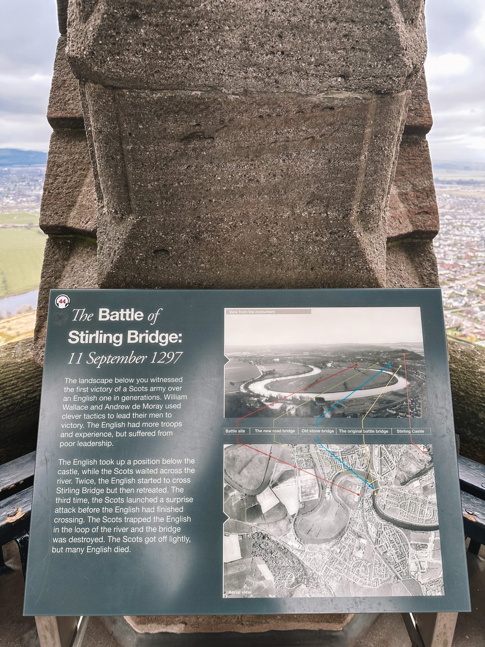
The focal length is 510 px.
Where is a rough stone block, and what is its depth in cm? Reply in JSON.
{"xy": [241, 187], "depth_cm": 79.0}
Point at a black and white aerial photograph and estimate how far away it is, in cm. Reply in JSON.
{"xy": [331, 521], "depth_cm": 74.0}
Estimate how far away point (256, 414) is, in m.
0.76
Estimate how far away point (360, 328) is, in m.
0.79
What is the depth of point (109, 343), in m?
0.77
